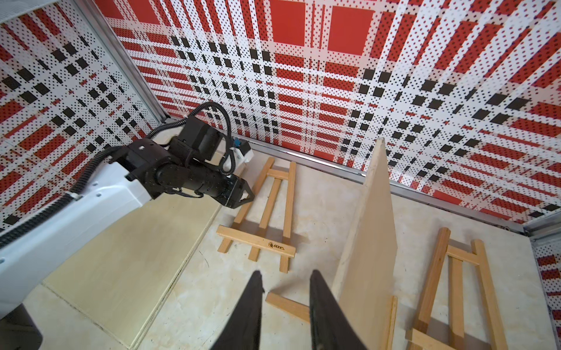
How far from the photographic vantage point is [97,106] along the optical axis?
0.58m

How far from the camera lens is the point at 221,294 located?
1.429ft

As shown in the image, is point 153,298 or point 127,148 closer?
point 127,148

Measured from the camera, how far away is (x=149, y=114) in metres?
0.74

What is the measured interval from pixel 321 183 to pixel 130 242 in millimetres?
526

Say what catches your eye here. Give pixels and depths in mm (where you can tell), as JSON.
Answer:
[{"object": "wooden easel", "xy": [266, 218], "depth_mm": 514}, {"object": "pale board", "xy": [370, 242]}, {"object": "wooden leg", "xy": [288, 305]}]

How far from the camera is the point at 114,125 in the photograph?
2.096ft

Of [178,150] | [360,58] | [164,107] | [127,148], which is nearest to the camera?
[127,148]

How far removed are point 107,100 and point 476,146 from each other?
38.77 inches

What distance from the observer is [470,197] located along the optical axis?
0.52 meters

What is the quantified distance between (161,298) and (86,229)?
26.2 centimetres

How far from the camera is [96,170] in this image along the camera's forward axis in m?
0.26

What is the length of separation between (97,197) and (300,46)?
41.1 centimetres

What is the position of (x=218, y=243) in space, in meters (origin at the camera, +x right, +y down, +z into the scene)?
(-0.162, 0.168, 0.497)

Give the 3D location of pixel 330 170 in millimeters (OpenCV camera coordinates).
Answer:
(153, -5, 622)

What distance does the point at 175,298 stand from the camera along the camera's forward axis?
0.43 m

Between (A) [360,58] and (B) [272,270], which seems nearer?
(A) [360,58]

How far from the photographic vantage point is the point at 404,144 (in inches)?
19.65
